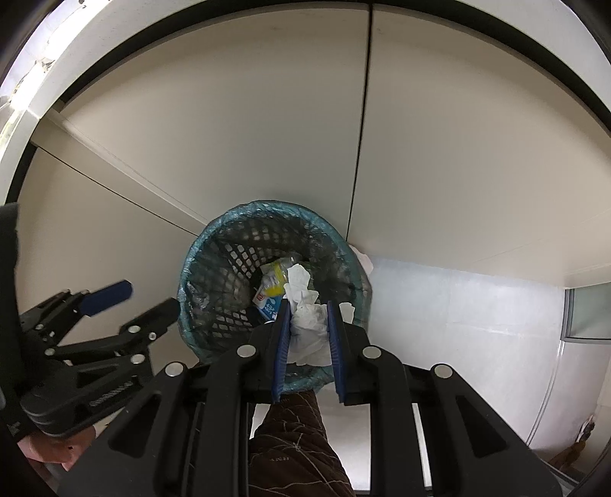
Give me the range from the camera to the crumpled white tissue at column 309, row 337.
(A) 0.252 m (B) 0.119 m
(B) 0.119 m
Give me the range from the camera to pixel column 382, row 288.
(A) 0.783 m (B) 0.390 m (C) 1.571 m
(A) 0.783 m
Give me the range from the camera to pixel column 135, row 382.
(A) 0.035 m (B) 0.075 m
(B) 0.075 m
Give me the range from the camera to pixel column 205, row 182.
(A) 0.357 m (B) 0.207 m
(A) 0.357 m
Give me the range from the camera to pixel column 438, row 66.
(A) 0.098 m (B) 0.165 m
(A) 0.098 m
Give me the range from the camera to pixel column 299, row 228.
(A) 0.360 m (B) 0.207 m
(A) 0.360 m
